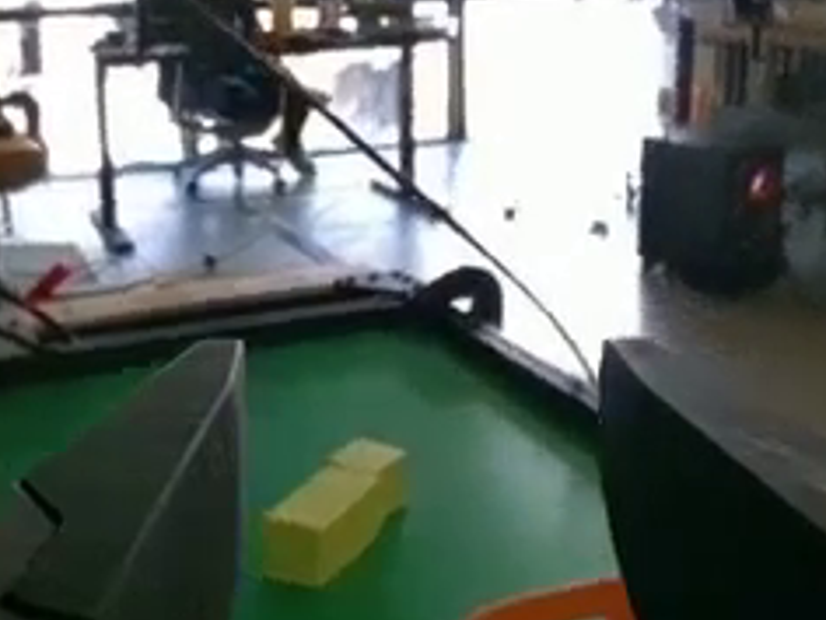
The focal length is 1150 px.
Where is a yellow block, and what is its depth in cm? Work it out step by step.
Position in the image: (320, 527)
Opposite edges: (305, 480), (361, 547)
Size in pixels = sqrt((361 - 305)^2 + (547 - 480)^2) = 87 px
Physical size: about 4.0 cm
Distance from the camera = focal length * physical size / size in pixels = 1150 * 4.0 / 87 = 52.9 cm
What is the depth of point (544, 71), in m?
4.716
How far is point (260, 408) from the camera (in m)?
0.708
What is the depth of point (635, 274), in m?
3.960
